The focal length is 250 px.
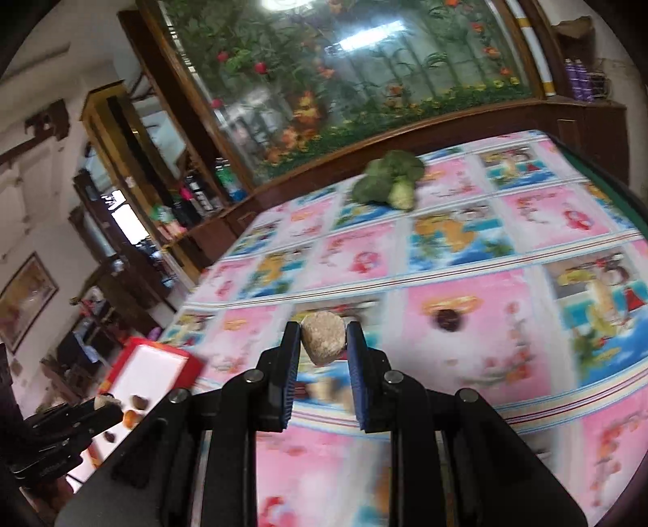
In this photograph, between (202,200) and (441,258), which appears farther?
(202,200)

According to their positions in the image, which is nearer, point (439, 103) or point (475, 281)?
point (475, 281)

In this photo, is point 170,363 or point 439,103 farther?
point 439,103

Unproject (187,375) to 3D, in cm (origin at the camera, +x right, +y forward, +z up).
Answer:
(-17.5, 27.0, -14.2)

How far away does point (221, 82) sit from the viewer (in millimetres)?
1126

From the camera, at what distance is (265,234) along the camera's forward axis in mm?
590

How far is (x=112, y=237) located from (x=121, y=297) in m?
2.73

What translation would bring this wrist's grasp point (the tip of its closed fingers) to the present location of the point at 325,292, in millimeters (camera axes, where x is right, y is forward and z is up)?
(4, 178, 5)

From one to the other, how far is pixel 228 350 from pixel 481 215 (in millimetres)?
379

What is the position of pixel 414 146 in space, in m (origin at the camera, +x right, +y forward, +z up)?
(0.450, 1.038, 0.581)

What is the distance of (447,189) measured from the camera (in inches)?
14.14

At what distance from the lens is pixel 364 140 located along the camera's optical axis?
44.41 inches

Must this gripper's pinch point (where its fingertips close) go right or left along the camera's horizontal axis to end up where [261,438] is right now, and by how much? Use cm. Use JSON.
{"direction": "left", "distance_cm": 5.4}

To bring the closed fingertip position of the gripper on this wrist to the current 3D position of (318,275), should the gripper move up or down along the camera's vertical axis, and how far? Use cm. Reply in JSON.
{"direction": "up", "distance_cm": 2.6}

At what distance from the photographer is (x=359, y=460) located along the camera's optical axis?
0.436 feet

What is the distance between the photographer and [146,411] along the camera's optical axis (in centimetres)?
25.4

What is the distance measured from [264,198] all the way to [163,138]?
383.9cm

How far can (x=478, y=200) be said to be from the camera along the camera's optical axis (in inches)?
11.68

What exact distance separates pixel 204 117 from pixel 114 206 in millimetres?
4398

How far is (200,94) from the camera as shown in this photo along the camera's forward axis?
1.15 metres

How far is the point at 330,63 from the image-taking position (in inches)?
37.06

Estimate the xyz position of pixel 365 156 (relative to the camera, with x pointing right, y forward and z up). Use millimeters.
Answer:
(222, 1149, 554)

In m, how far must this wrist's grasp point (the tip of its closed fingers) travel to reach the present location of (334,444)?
0.10

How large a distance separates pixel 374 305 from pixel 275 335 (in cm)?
12.2

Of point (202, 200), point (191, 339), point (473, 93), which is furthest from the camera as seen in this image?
point (202, 200)

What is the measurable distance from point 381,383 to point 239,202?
1581 millimetres

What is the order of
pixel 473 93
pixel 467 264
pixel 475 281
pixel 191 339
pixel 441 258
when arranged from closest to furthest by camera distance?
pixel 475 281 → pixel 467 264 → pixel 441 258 → pixel 191 339 → pixel 473 93
